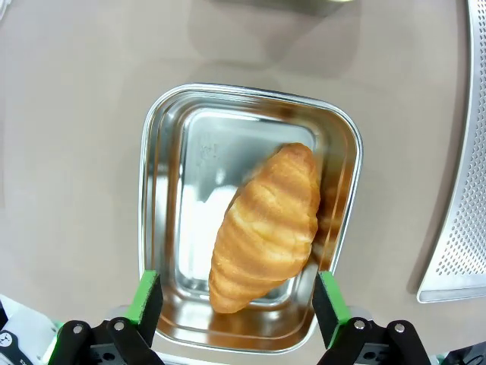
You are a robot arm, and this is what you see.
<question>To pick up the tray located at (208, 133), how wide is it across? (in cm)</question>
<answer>13.0 cm</answer>
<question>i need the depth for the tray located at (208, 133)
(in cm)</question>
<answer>19.9 cm</answer>
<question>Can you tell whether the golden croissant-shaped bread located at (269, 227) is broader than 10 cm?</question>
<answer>nope</answer>
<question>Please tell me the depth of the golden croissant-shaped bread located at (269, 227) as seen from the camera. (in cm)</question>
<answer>17.6 cm</answer>
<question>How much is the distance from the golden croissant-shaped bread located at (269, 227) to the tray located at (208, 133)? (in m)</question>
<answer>0.082 m</answer>
